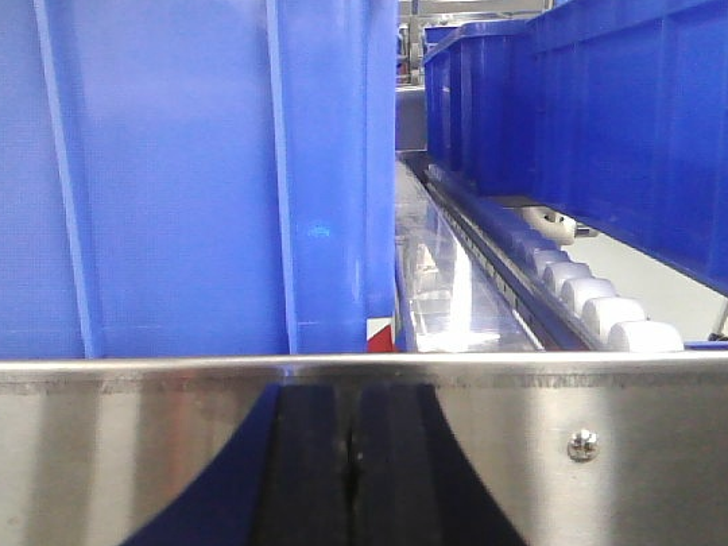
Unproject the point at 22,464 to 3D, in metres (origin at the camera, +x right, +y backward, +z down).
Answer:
(-0.112, -0.218, 0.062)

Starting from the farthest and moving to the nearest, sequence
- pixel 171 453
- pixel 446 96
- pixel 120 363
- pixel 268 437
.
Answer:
pixel 446 96, pixel 171 453, pixel 120 363, pixel 268 437

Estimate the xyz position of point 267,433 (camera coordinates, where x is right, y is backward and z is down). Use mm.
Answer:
(-13, -93, 22)

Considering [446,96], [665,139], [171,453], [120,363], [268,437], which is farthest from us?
[446,96]

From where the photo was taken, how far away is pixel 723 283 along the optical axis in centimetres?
32.6

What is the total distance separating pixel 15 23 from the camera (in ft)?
0.644

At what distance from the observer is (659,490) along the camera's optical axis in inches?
8.57

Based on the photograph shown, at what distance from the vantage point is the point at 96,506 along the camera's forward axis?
0.221 metres

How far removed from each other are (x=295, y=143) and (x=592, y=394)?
125 mm

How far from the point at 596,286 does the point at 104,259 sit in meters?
0.250

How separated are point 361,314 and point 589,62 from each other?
1.046 feet

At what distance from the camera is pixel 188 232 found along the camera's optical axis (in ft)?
0.739

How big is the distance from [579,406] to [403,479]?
15.2 cm

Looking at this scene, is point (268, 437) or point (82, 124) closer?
point (268, 437)

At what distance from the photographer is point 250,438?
92 millimetres

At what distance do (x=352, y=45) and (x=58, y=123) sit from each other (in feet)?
0.312

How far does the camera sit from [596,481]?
0.222m

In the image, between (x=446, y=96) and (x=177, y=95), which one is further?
(x=446, y=96)

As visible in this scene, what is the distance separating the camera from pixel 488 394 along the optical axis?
221 mm

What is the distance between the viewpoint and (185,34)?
202 mm

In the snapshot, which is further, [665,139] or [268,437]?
[665,139]

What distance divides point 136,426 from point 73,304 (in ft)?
0.162

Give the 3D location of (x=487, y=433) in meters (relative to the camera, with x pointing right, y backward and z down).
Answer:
(0.040, -0.221, 0.052)
